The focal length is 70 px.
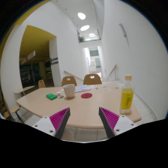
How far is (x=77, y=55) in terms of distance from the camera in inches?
220.14

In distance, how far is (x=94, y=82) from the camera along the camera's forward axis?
49.70 inches

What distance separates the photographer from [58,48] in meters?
3.331

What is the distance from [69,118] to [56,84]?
4125mm

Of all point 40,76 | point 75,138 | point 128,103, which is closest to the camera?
point 128,103

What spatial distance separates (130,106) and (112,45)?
13.172ft

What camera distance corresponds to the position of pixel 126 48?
5.938 feet

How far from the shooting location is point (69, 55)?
444.7 cm

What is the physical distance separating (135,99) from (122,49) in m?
2.053

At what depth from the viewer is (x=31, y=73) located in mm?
5271

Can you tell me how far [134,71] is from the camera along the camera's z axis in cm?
169.0

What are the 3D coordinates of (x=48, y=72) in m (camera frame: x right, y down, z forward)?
(-4.047, -1.293, 6.592)

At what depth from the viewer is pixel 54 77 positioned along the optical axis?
3.896m

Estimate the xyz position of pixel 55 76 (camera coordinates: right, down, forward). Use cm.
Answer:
(-176.4, -47.9, 383.3)

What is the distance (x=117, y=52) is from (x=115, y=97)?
3335 mm

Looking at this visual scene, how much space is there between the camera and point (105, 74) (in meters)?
6.326

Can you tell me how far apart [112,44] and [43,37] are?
4173 mm

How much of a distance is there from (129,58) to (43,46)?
546.6 cm

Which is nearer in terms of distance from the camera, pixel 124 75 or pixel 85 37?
pixel 124 75

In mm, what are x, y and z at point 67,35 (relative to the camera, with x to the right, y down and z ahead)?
(-1316, -3737, 3941)

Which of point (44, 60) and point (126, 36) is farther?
point (44, 60)

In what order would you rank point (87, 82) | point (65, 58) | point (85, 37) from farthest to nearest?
point (85, 37) > point (65, 58) > point (87, 82)

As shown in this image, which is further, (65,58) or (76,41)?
(76,41)
